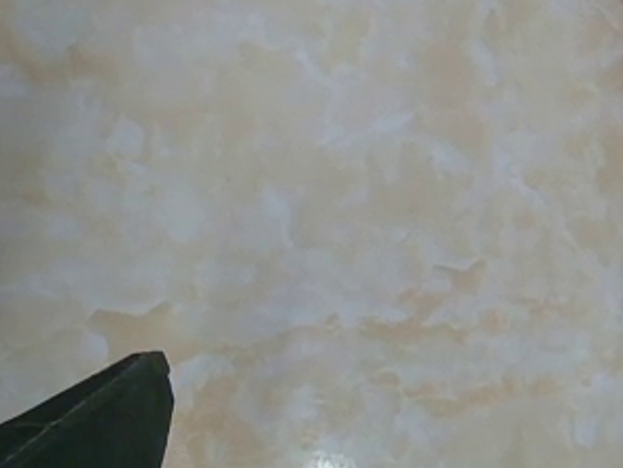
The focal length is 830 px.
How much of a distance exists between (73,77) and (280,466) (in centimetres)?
17.3

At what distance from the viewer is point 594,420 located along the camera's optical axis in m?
0.394

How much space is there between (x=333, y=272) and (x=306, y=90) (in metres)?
0.081

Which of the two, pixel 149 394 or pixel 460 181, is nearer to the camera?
pixel 149 394

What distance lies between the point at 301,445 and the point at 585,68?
0.249 m

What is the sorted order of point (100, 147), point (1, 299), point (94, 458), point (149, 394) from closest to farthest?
point (94, 458) < point (149, 394) < point (1, 299) < point (100, 147)

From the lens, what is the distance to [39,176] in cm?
32.1

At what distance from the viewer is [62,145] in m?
0.326

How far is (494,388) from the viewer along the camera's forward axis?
1.236 ft

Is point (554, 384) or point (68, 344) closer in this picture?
point (68, 344)

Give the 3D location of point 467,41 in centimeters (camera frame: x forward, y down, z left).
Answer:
(40.6, -9.5, -7.7)

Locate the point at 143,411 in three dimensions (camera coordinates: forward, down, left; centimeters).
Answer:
(13.9, 3.0, 2.8)

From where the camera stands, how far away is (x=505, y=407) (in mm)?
377

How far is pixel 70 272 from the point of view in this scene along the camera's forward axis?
1.044 feet

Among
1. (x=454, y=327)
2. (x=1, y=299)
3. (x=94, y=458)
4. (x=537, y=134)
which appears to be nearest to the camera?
(x=94, y=458)

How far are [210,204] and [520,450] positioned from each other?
0.181 m

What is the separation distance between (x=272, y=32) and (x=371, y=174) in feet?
0.247

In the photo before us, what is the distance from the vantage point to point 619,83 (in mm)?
441

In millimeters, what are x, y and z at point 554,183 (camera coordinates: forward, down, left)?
(411, -26, -123)

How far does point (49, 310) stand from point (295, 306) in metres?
0.096

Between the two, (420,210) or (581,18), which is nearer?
(420,210)

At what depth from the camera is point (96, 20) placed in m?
0.340

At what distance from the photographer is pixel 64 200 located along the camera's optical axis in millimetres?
323
